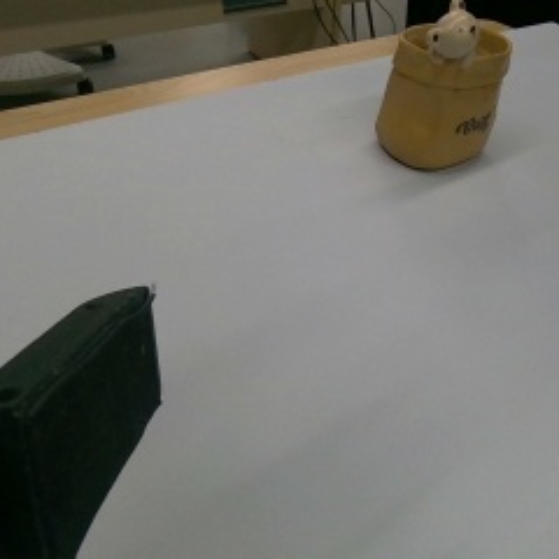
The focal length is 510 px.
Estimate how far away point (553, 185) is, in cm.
35.6
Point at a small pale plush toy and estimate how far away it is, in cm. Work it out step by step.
Position in the image: (455, 33)
Edges: (431, 28), (479, 36)
Size in the image = sqrt((479 - 431)**2 + (36 - 28)**2) = 49 px
Real size ~ 2.8 cm
Depth = focal length * real size / size in the image = 510 * 2.8 / 49 = 29.1 cm
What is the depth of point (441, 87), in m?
0.32
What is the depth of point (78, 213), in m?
0.31
